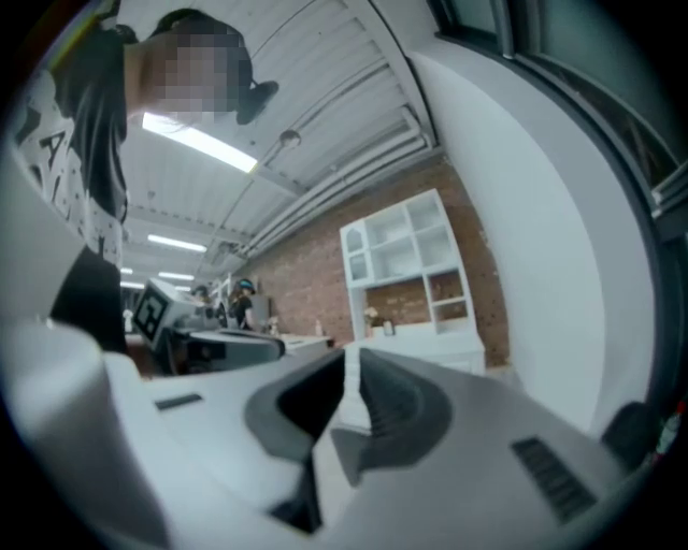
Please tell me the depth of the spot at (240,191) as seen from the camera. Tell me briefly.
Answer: Close to 2.04 m.
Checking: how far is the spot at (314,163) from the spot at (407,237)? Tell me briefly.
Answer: Best guess: 1.59 m.
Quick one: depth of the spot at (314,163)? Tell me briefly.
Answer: I'd estimate 1.88 m.
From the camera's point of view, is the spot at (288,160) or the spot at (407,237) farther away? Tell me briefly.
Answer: the spot at (288,160)
